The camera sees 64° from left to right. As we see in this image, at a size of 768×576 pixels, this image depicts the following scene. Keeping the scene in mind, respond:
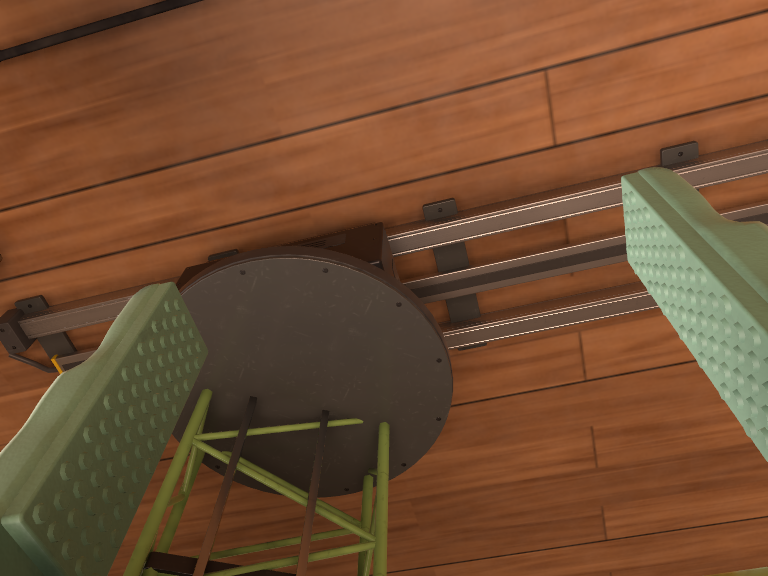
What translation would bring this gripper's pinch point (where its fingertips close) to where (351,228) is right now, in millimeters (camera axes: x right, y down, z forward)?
(-61, -102, 953)

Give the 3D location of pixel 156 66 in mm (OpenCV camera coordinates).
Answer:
(-368, -358, 1002)

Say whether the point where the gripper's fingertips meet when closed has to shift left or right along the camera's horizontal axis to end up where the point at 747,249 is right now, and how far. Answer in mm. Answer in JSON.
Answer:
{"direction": "right", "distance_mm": 53}

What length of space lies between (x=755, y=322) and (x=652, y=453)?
58.18 inches

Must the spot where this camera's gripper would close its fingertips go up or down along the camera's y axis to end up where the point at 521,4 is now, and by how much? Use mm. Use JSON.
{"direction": "up", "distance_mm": 428}

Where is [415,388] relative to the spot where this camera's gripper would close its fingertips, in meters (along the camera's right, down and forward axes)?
(0.047, 0.165, 0.845)

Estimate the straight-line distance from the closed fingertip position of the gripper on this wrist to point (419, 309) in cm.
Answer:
78.1

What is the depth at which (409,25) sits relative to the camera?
96.3cm

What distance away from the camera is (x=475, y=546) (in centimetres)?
157.4

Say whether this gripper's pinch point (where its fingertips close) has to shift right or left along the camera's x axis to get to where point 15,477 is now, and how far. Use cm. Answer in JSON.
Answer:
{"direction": "left", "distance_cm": 6.0}

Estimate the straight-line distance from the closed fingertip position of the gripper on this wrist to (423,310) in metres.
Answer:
0.79

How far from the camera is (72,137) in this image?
106.4cm

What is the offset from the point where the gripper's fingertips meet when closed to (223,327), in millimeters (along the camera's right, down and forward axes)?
(-247, 64, 794)

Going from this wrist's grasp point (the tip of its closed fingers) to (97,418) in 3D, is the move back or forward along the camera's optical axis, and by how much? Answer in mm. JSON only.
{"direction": "back", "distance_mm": 36}

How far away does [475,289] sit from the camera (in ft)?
3.83

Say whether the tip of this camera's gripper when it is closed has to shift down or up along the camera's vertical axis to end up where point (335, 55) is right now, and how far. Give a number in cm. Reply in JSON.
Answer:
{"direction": "up", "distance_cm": 36.7}

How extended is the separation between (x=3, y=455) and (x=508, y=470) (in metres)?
1.44

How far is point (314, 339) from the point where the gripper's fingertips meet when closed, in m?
0.81

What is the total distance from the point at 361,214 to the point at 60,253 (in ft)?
1.90

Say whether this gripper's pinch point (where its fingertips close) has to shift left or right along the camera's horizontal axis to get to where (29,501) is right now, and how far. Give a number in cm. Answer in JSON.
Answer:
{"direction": "left", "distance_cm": 5.5}
